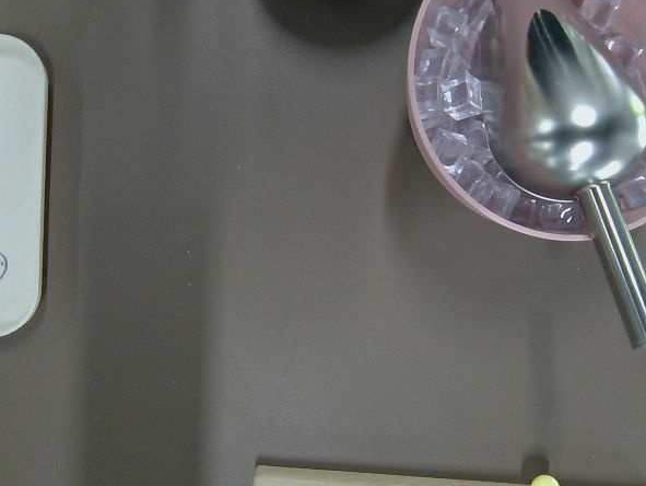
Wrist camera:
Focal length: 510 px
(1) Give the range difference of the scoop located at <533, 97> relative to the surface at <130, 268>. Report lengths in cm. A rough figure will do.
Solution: -7
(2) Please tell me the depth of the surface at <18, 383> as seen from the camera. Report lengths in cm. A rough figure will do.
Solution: 37
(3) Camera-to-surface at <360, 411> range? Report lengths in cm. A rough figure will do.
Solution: 39
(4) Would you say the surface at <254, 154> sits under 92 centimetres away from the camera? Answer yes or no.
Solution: yes
